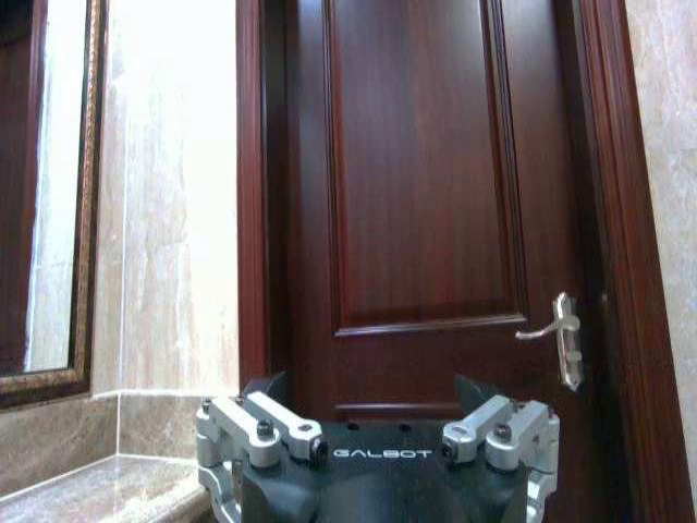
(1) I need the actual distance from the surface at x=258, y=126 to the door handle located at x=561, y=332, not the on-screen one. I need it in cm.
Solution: 76.6cm
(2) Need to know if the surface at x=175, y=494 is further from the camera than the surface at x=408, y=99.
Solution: no
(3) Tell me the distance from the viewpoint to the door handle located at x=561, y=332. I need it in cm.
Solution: 71.4cm
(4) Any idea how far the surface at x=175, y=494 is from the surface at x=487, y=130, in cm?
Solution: 86.6cm
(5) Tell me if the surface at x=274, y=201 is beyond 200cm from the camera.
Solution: no
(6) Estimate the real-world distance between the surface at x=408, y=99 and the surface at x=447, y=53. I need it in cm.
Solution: 12.0cm
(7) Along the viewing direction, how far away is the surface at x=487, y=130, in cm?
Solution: 81.1cm
